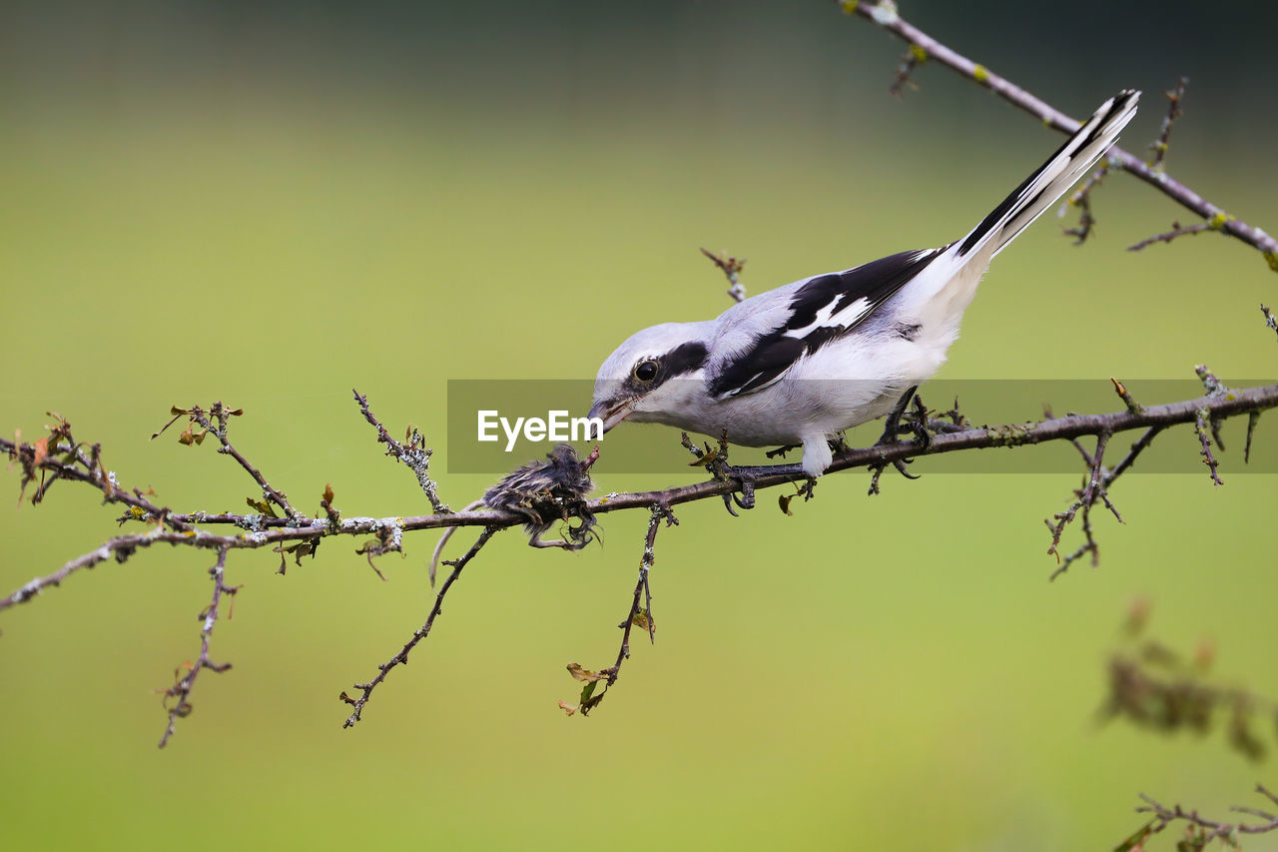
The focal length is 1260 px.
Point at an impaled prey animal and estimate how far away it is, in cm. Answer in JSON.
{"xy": [542, 500], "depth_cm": 46.6}
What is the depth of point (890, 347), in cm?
59.2
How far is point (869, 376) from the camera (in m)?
0.574
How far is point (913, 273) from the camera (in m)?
0.598
